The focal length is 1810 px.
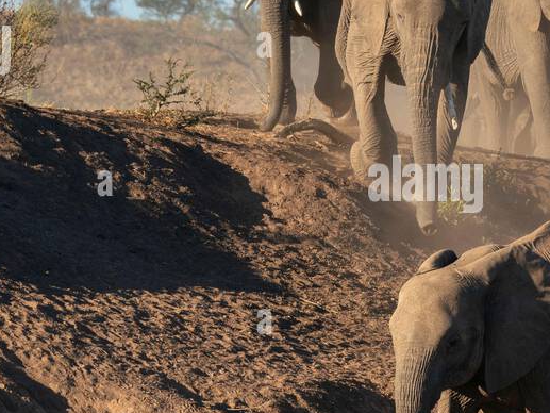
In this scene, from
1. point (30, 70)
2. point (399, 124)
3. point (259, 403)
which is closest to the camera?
point (259, 403)

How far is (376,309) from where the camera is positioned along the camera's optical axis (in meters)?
15.2

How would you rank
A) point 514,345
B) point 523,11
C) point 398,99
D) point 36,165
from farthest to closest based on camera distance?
point 398,99 > point 523,11 > point 36,165 > point 514,345

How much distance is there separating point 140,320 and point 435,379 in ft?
13.2

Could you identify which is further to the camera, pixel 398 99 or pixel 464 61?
pixel 398 99

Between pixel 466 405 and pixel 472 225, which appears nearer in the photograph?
pixel 466 405

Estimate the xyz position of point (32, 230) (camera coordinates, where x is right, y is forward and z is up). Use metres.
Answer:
(-1.89, 14.35, -0.19)

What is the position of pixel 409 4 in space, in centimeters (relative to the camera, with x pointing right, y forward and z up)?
(120, 1628, 182)

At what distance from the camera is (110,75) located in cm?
4447

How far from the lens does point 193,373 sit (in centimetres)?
1261

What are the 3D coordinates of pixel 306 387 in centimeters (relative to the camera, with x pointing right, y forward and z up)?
(23, 1284, -129)

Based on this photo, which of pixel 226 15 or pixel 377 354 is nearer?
pixel 377 354

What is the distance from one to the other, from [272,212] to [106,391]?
4.61m

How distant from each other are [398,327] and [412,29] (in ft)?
22.7

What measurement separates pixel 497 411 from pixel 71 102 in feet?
104

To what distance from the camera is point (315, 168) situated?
17.3m

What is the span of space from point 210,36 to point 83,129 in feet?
122

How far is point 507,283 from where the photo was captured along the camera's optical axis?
33.2ft

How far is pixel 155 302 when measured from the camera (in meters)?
13.7

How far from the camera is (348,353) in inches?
549

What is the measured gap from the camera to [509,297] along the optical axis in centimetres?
1004

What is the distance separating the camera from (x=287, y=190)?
1663 centimetres

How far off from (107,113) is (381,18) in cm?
305
